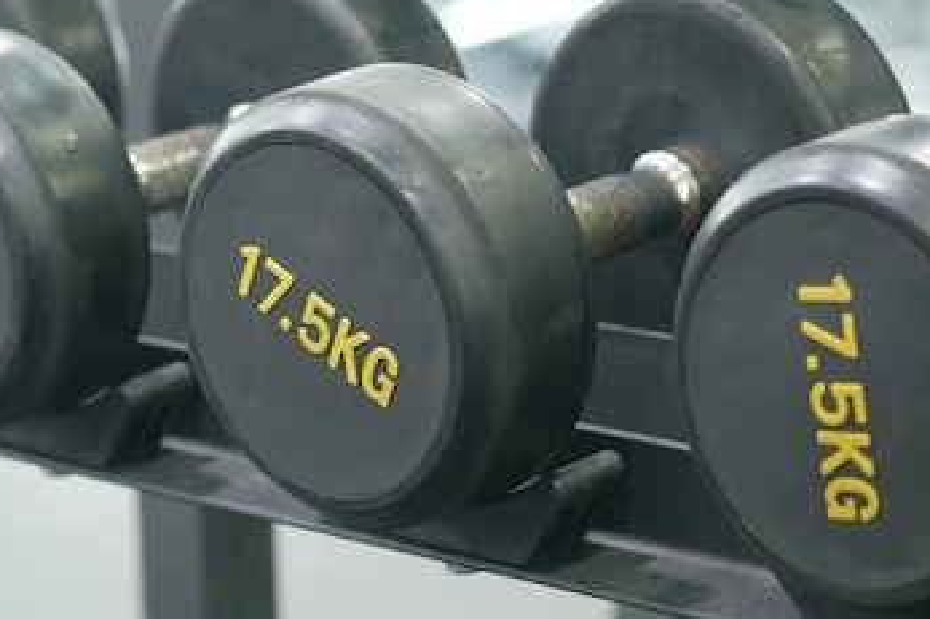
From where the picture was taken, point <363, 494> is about 147 cm away.
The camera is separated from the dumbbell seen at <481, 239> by 144 cm.
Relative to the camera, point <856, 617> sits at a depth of 141 cm.
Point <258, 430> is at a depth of 150 cm.
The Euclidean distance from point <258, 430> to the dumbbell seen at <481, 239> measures 11 cm.
